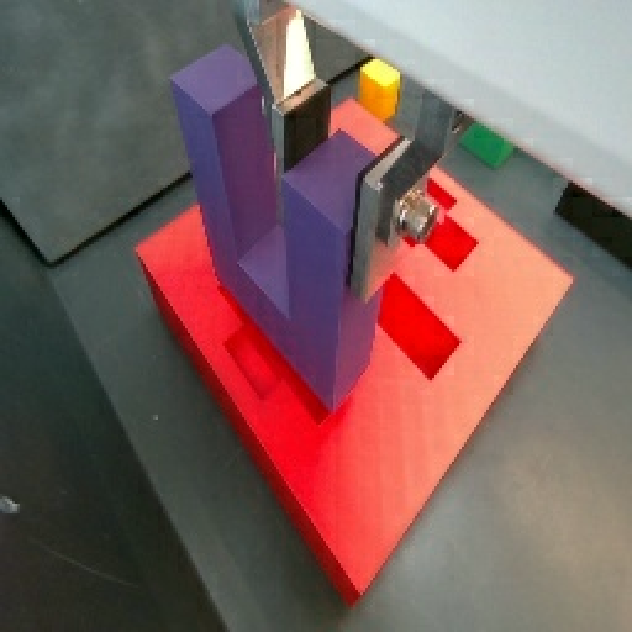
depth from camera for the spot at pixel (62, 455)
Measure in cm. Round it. About 19 cm
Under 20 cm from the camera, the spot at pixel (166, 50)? No
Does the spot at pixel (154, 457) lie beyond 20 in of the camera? No
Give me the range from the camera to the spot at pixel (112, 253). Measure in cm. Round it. About 35 cm
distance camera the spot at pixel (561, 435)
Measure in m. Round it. About 0.28 m
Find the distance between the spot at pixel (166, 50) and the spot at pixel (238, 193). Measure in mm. About 263 mm
